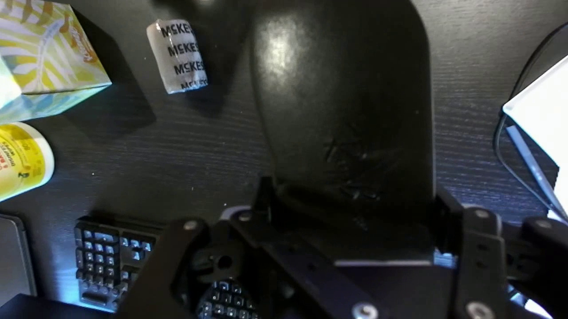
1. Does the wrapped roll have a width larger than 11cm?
no
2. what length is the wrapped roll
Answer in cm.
About 7.9cm, I think.
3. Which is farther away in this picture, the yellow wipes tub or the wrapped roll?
The yellow wipes tub, I'd say.
